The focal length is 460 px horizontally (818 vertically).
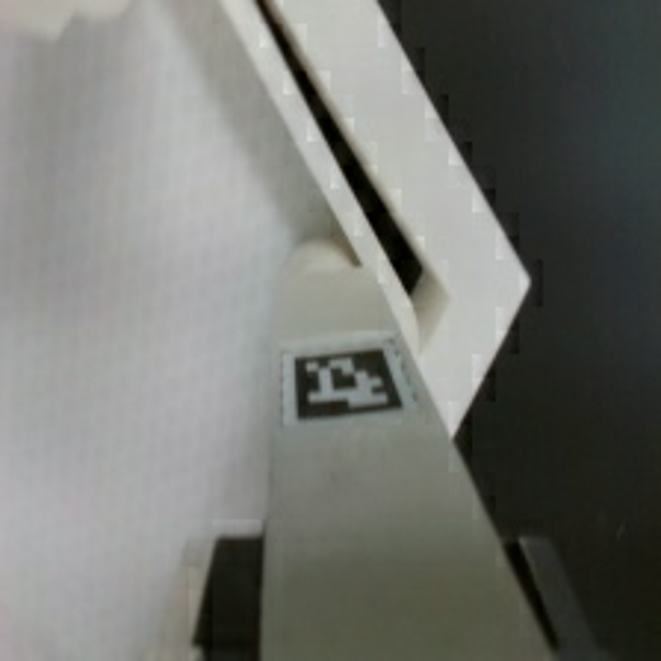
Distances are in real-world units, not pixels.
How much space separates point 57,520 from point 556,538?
0.20 meters

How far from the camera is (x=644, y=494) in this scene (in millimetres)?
211

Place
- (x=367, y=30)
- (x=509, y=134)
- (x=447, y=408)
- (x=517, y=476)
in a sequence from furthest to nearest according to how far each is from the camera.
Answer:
1. (x=517, y=476)
2. (x=509, y=134)
3. (x=447, y=408)
4. (x=367, y=30)

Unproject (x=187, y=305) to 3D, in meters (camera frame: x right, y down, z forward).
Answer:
(-0.054, -0.004, 0.170)

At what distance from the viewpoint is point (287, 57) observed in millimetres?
164

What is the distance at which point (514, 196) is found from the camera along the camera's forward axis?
0.18 meters

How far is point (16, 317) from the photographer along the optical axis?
6.45 inches

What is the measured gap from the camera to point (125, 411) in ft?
0.57

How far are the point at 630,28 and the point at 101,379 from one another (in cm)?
21.4

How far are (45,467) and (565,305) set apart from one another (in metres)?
0.21

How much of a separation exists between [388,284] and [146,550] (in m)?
0.11

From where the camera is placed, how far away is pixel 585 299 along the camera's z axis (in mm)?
195

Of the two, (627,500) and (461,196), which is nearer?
(461,196)

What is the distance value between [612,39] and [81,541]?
9.10 inches

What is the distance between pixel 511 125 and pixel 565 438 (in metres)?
0.08

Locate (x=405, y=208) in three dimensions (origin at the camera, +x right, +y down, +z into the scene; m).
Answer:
(0.023, -0.021, 0.150)

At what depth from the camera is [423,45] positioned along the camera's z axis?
0.566 ft

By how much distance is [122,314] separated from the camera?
0.17 meters

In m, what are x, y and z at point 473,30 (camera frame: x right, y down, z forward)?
(0.052, -0.062, 0.174)

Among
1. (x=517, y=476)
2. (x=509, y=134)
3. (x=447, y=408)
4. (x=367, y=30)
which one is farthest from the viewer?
(x=517, y=476)

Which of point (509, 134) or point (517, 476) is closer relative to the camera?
point (509, 134)

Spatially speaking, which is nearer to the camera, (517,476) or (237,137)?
(237,137)

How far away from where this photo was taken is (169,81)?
160 mm
